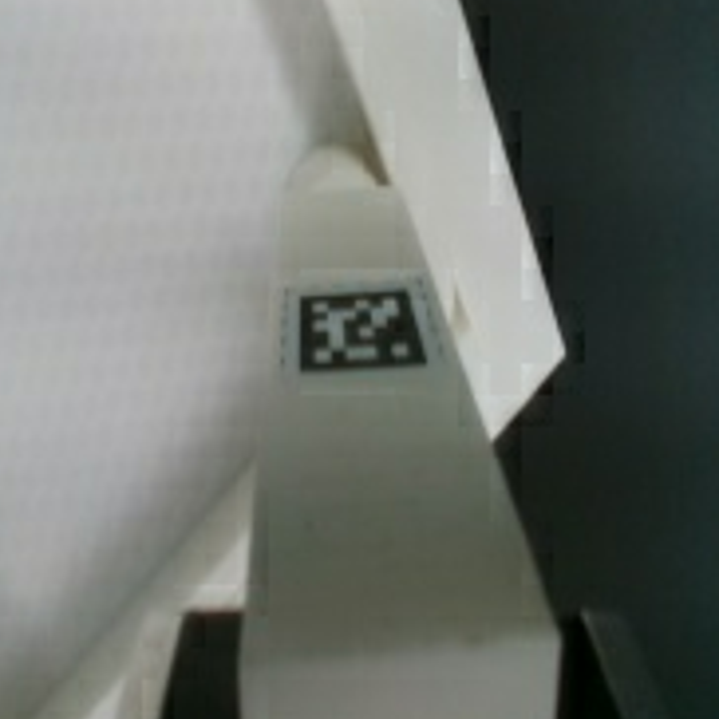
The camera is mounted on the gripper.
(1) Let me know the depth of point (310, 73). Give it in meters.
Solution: 0.175 meters
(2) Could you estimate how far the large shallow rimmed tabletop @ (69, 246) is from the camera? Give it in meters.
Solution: 0.175 meters
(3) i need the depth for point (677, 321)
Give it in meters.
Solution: 0.210 meters
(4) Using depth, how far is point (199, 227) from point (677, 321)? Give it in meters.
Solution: 0.155 meters
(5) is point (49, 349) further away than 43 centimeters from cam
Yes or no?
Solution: No
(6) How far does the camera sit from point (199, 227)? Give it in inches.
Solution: 7.1 inches
